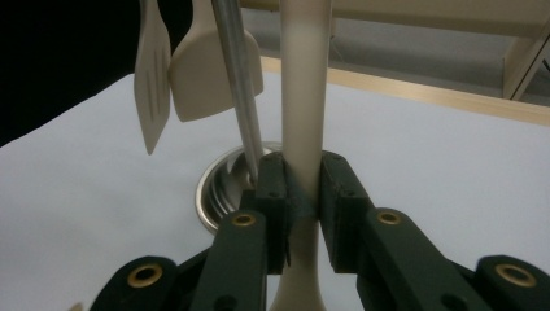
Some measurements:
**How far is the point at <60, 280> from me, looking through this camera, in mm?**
256 mm or so.

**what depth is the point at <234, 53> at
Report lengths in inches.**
Estimated at 7.9 in.

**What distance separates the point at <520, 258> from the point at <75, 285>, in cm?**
That's roughly 39.2 cm.

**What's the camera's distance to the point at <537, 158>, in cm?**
Around 31.8 cm.

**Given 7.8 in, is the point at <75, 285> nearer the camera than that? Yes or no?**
No

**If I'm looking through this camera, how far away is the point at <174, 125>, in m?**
The point at <174, 125> sits about 0.411 m away.

